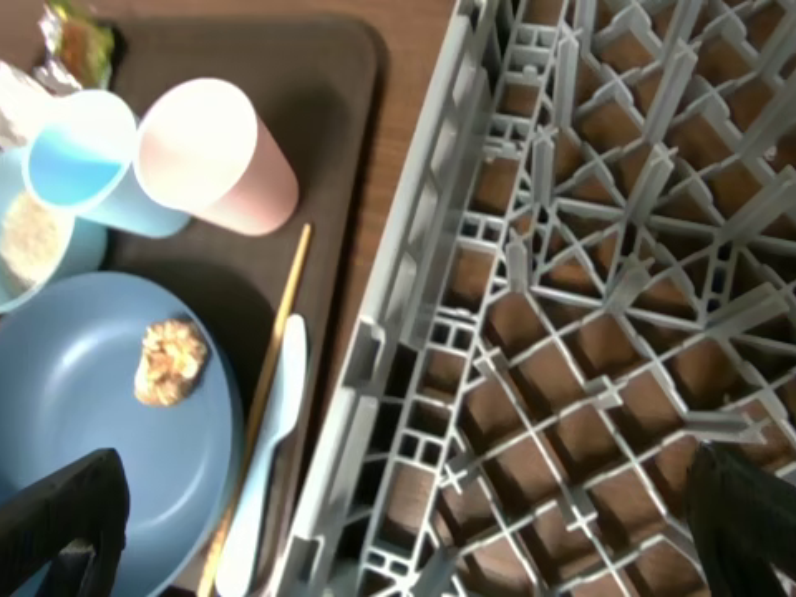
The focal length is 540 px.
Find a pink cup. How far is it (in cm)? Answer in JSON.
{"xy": [214, 173], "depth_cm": 35.0}
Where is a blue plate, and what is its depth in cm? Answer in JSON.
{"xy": [45, 407], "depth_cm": 36.7}
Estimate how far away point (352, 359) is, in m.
0.24
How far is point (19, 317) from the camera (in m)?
0.34
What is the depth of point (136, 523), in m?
0.34
